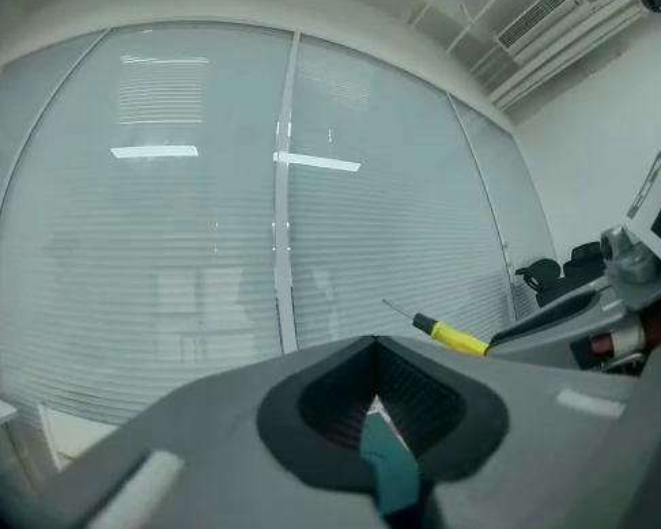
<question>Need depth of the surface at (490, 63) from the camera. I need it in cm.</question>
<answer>104.6 centimetres</answer>
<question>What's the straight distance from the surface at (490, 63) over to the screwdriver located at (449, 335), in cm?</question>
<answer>266.2 centimetres</answer>
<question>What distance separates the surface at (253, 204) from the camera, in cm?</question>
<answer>52.7 centimetres</answer>
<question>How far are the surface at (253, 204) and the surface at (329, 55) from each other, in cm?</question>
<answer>90.4 centimetres</answer>
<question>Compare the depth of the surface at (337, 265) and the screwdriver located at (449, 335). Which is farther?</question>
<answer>the surface at (337, 265)</answer>
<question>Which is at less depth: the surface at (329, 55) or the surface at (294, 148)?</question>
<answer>the surface at (294, 148)</answer>
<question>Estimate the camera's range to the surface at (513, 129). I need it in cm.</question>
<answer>127.8 centimetres</answer>
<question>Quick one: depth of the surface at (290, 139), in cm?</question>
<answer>58.8 centimetres</answer>
